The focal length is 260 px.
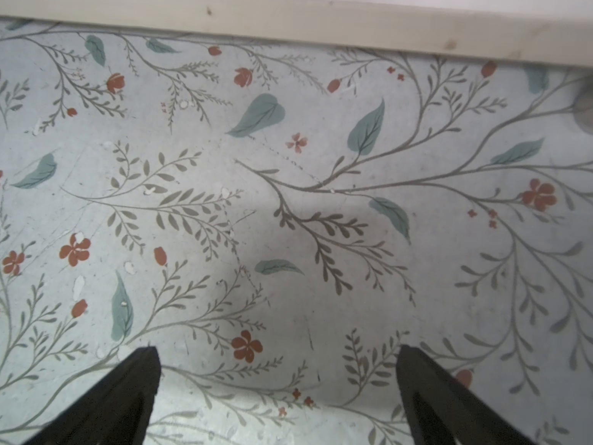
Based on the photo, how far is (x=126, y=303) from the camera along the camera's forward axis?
0.130m

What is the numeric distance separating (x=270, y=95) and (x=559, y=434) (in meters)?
0.207

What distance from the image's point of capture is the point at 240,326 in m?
0.130

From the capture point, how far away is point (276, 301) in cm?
13.2

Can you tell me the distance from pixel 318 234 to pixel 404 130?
0.071 meters

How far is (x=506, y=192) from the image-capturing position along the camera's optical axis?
0.464 ft

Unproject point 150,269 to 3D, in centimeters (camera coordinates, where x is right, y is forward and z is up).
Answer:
(-7.9, 13.2, -2.4)

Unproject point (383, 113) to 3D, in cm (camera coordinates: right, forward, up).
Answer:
(4.7, 14.6, 5.7)

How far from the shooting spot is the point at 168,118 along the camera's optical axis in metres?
0.144

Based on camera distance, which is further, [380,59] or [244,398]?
[380,59]

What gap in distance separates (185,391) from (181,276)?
5.2 cm

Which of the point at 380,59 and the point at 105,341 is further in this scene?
the point at 380,59

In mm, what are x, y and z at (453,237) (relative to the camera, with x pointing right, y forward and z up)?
(79, 138, -7)

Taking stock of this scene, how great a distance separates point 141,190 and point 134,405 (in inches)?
3.90

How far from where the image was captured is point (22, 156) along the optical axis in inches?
5.50

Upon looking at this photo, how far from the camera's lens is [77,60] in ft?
0.487

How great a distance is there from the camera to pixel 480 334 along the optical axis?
132 millimetres

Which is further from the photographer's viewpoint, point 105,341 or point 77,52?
point 77,52

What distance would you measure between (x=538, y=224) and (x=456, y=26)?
0.107 meters

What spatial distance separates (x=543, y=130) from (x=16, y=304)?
29.7cm

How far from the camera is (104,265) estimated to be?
13.2 centimetres
